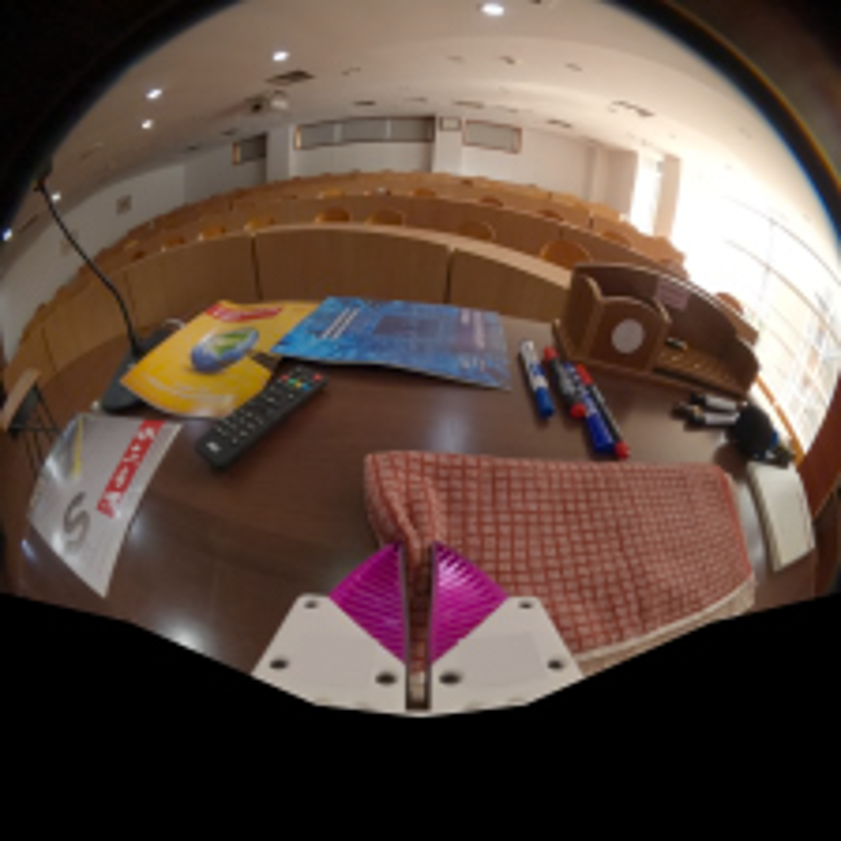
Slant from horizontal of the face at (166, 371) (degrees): 27
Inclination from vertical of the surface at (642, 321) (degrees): 3
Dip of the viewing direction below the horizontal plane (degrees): 43
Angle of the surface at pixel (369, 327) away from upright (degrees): 88
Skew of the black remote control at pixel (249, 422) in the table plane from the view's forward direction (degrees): 23
